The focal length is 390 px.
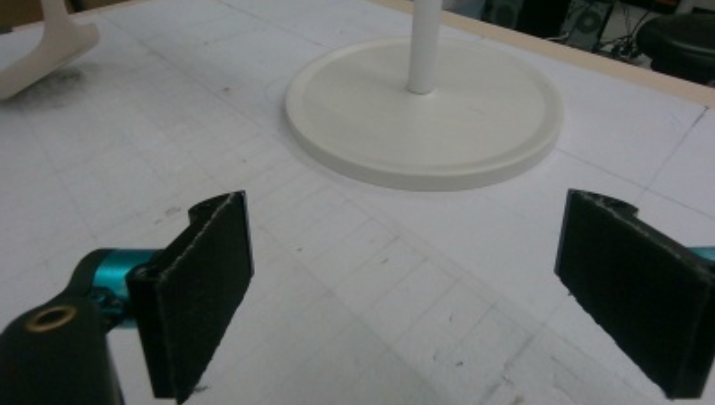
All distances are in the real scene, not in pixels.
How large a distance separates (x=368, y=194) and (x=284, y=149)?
74 mm

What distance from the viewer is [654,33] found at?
0.91 m

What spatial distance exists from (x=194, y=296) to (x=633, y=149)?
0.28 m

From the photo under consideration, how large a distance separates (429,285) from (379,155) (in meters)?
0.09

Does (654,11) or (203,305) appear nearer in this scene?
(203,305)

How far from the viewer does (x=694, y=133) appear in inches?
10.36

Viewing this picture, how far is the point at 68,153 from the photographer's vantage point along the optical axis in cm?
27.4

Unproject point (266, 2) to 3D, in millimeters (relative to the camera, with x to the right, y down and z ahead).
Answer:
(-117, -257, 497)

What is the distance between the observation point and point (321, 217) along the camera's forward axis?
21.9 centimetres

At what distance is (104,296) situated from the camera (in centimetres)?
6.9

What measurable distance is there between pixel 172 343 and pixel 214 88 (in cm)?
30.8

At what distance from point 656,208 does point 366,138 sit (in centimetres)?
17.2

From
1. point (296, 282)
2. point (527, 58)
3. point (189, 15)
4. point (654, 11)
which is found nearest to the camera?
point (296, 282)

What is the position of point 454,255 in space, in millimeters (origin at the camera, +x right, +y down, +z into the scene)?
(49, 27, 196)

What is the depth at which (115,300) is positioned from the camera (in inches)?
2.75

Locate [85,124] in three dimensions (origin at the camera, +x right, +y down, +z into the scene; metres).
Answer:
(-0.210, -0.060, 0.300)

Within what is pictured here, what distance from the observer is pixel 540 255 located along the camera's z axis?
0.19 meters

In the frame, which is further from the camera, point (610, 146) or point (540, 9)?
point (540, 9)

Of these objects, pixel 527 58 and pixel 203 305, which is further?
pixel 527 58

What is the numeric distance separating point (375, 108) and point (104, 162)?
0.621 feet

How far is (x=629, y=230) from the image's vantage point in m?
0.08

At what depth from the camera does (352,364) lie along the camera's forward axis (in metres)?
0.16

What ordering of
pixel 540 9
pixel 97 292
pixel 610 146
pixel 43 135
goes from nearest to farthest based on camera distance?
pixel 97 292
pixel 610 146
pixel 43 135
pixel 540 9
